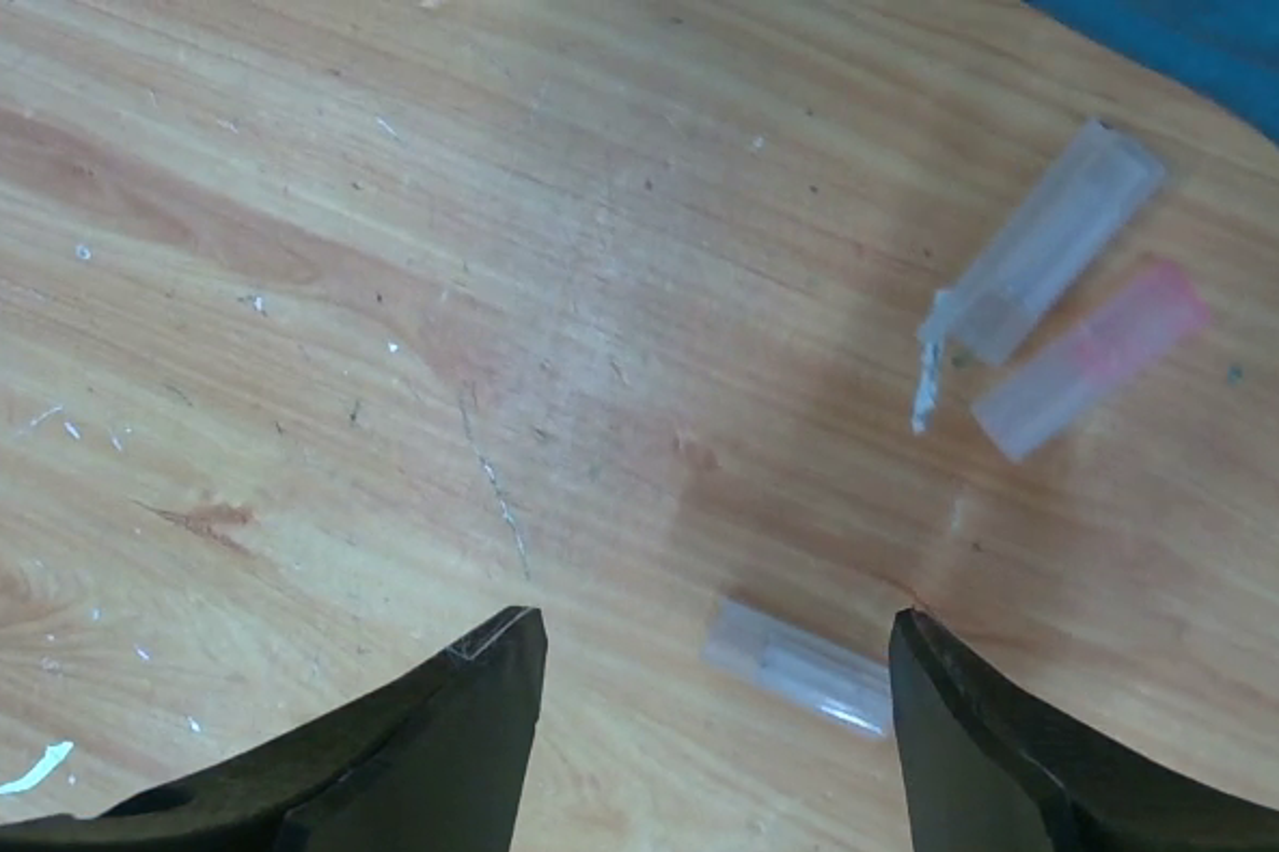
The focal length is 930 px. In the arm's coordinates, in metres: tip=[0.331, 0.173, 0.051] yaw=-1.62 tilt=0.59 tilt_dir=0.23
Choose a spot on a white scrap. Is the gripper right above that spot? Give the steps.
White scrap: at (26, 781)
Where the gripper would land: (756, 556)
Gap right in the picture ≈ -0.194 m
Gap up in the picture ≈ -0.078 m
Picture right, in the arm's axes = (cos(yaw), sin(yaw)) = (cos(-1.62), sin(-1.62)) = (-0.049, -0.999)
Picture up, in the arm's axes = (-sin(yaw), cos(yaw)) = (0.999, -0.049)
Move = gap right · picture right + gap up · picture up = -0.194 · (-0.049, -0.999) + (-0.078) · (0.999, -0.049) = (-0.068, 0.198) m
Target = tip + move = (0.331, 0.173) + (-0.068, 0.198) = (0.263, 0.371) m
Distance to move = √((-0.068)² + 0.198²) = 0.209 m
Lined up (within 0.02 m)? 0.209 ≥ 0.02, so no
